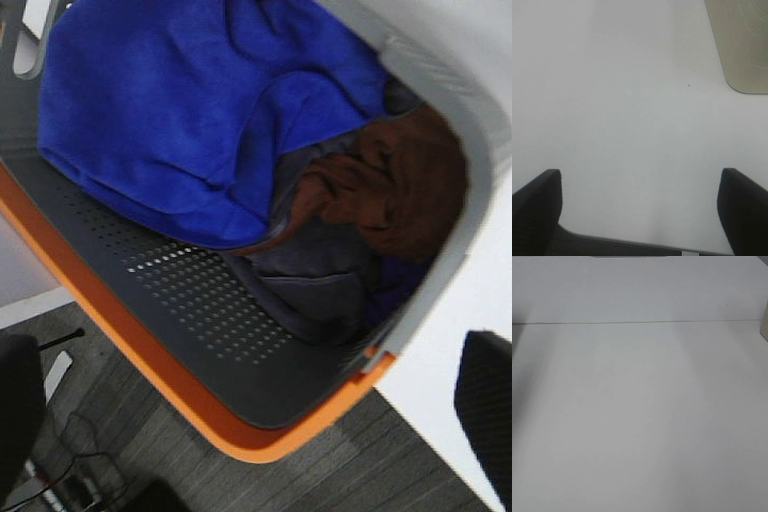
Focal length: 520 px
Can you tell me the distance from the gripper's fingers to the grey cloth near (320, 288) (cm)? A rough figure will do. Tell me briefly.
The gap from the gripper tips to the grey cloth near (320, 288) is around 29 centimetres.
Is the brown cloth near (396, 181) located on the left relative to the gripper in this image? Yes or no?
no
